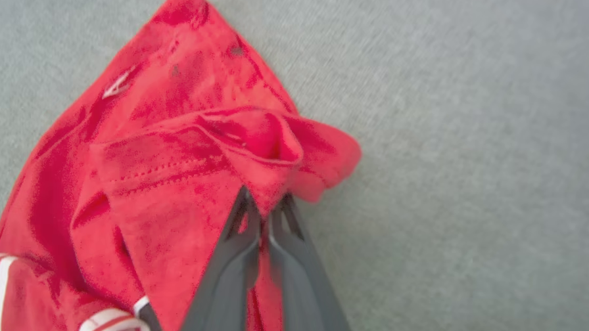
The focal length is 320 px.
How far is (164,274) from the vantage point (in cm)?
11.8

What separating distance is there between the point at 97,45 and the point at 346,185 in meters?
0.181

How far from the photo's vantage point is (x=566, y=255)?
14.9cm

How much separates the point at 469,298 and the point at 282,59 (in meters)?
0.152

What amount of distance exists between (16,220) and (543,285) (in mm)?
255

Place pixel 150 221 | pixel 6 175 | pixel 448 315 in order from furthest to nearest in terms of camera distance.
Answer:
pixel 6 175, pixel 448 315, pixel 150 221

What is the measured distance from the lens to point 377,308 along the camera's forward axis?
0.476 ft

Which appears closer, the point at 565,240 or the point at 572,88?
the point at 565,240

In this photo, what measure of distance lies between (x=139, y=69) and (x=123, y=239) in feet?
0.345

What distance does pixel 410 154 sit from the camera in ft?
0.544

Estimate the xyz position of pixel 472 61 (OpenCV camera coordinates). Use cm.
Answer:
(9.6, -5.7, 18.4)

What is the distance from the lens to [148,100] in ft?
0.553

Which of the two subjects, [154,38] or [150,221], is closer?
[150,221]

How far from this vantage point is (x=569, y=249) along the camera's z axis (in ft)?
0.493

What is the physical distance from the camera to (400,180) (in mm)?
162

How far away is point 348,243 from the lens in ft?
0.504

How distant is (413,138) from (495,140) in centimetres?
4.0

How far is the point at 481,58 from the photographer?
0.606ft

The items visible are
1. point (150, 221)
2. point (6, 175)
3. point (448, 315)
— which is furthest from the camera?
point (6, 175)

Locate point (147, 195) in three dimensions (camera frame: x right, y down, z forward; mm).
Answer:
(-60, 12, 126)

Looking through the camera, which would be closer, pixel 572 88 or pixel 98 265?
pixel 98 265

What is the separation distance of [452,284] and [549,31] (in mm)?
155

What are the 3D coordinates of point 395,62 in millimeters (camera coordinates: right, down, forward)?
(55, -57, 184)
